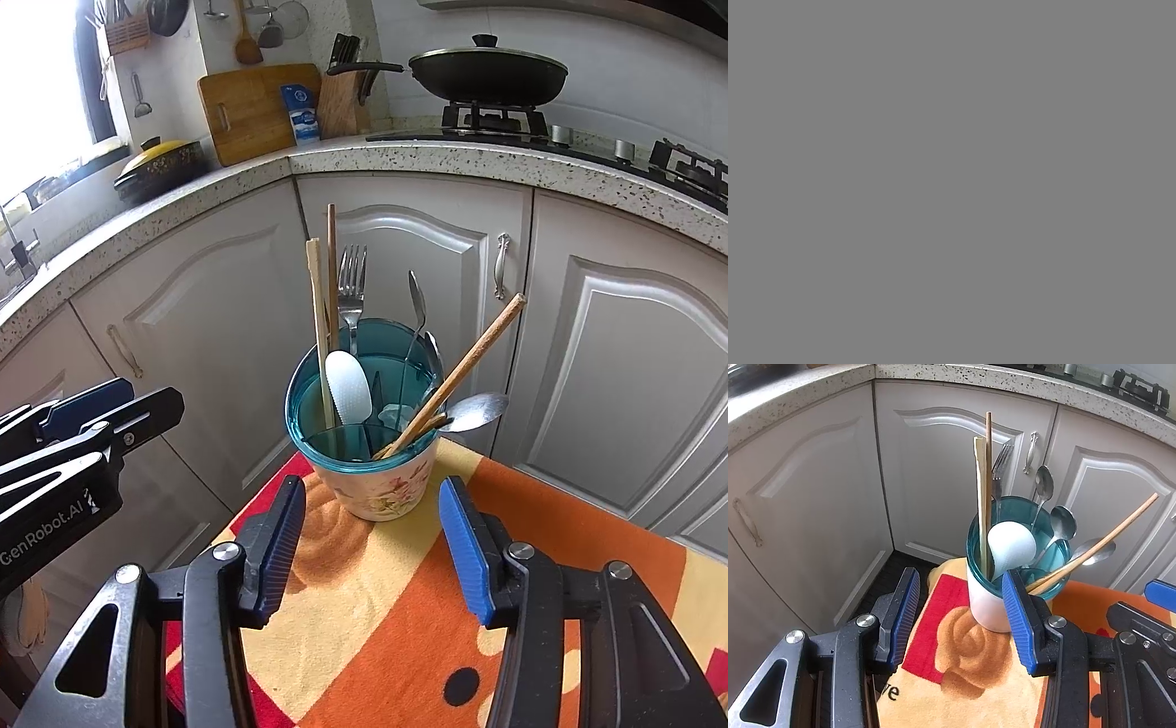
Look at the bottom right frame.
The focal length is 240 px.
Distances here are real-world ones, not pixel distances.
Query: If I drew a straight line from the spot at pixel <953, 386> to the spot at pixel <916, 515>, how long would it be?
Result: 17.2 in.
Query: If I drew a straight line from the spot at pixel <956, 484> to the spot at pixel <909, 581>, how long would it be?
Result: 22.2 in.
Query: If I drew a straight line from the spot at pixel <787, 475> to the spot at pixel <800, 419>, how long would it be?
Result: 4.3 in.
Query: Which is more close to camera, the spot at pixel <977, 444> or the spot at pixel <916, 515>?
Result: The spot at pixel <977, 444>.
